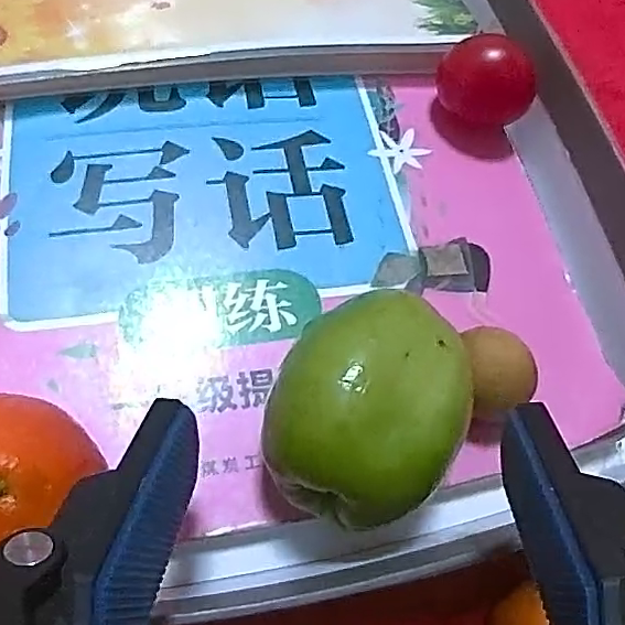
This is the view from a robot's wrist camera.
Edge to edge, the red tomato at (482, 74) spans 3.1 centimetres.
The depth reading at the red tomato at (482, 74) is 20.9 centimetres.
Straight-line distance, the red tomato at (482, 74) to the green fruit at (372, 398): 12.1 centimetres.
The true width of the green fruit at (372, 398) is 3.9 centimetres.
